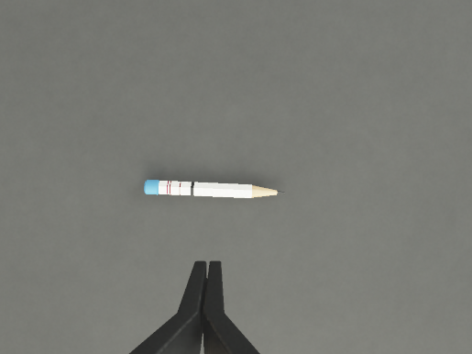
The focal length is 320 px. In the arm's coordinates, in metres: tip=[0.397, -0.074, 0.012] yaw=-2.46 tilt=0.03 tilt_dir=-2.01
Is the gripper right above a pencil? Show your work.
Pencil: pixel (206, 189)
Spot straight below the gripper: (217, 188)
Gap right in the picture: about -0.006 m
Gap up in the picture: about 0.000 m
Picture right, in the arm's axes = (cos(yaw), sin(yaw)) = (cos(-2.46), sin(-2.46)) = (-0.777, -0.630)
Picture up, in the arm's axes = (-sin(yaw), cos(yaw)) = (0.630, -0.777)
Move = gap right * picture right + gap up * picture up = -0.006 * (-0.777, -0.630) + 0.000 * (0.630, -0.777) = (0.005, 0.004) m
Target = tip + move = (0.397, -0.074) + (0.005, 0.004) = (0.402, -0.070) m
Distance to move = sqrt(0.005^2 + 0.004^2) = 0.006 m
Lined up (within 0.02 m)? 0.006 < 0.02, so yes
